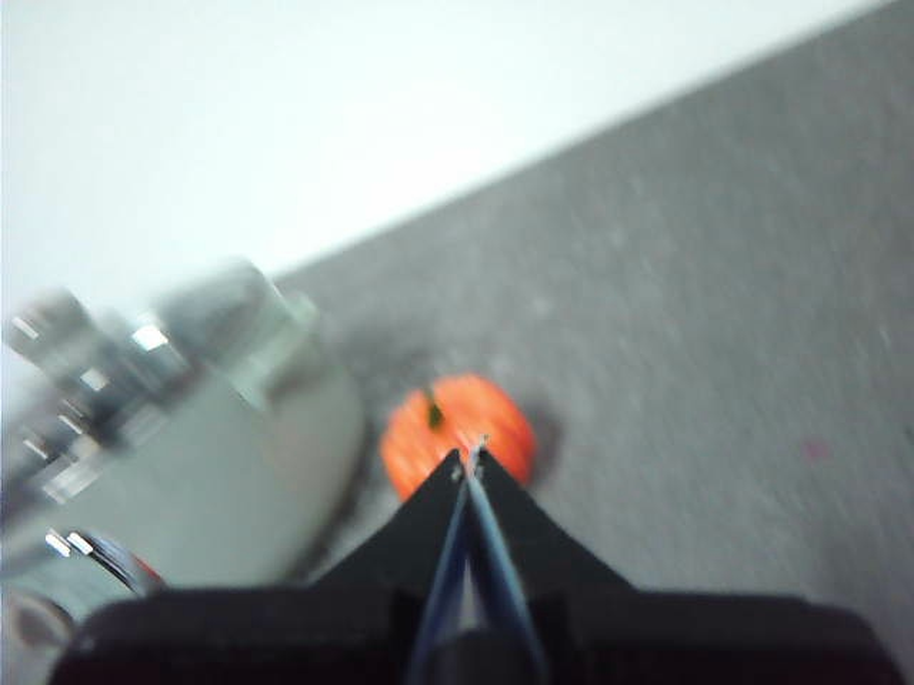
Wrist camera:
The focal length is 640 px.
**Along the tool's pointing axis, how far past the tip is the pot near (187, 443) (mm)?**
Close to 171 millimeters.

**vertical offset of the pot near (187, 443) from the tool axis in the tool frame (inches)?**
For the arm to point straight at the pot near (187, 443), its up/down shift in the end effector's frame is 3.7 inches down.

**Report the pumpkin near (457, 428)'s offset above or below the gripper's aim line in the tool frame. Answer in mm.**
The gripper's vertical error to the pumpkin near (457, 428), expressed in its own frame, is 91 millimeters down.

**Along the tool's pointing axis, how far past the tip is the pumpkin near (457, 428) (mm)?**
Close to 179 millimeters.

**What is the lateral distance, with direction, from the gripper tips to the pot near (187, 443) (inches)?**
For the pot near (187, 443): 5.6 inches to the left.

